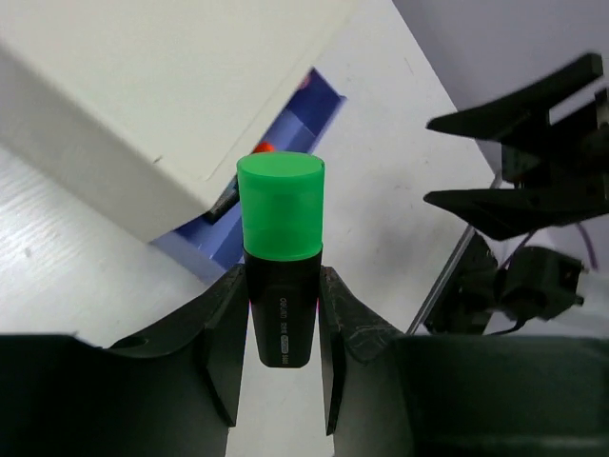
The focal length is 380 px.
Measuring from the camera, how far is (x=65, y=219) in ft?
0.99

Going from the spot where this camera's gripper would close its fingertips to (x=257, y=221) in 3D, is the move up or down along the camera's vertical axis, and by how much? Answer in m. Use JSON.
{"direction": "up", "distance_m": 0.020}

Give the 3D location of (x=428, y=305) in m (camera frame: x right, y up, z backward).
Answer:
(0.183, -0.102, -0.520)

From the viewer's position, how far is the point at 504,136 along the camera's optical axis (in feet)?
1.05

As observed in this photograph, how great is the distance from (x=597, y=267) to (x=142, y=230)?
33.32 inches

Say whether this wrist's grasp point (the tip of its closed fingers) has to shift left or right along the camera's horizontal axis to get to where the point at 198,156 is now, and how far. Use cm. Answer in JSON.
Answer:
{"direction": "left", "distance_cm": 4.8}

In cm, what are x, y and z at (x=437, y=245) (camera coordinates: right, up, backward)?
(20.7, -1.9, -55.1)

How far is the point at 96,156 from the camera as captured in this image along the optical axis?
210 millimetres

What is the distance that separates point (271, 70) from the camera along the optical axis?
0.24m

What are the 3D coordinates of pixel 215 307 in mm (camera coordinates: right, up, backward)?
(-21, -20, -97)

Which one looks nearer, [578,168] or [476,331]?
[578,168]

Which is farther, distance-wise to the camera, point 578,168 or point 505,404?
point 578,168

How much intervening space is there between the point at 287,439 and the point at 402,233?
0.962ft

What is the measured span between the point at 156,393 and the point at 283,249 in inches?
2.96

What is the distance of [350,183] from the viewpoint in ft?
1.56

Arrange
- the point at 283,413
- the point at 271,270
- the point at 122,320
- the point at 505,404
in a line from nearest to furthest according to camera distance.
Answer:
the point at 505,404 < the point at 271,270 < the point at 122,320 < the point at 283,413

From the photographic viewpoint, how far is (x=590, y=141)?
25.8cm

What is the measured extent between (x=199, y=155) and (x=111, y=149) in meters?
0.04

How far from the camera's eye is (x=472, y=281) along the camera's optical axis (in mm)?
528

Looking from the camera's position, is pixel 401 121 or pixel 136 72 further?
pixel 401 121

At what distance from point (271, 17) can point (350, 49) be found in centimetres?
30.5

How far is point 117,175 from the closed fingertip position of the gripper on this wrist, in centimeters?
13.2

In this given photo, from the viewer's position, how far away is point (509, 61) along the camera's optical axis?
587 millimetres

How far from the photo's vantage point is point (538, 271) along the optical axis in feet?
1.46

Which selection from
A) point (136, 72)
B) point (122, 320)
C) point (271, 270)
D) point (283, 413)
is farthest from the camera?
point (283, 413)

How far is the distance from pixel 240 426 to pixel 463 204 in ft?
0.93

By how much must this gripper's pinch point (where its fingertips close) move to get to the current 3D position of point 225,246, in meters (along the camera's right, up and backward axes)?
(-0.065, 0.003, -0.218)
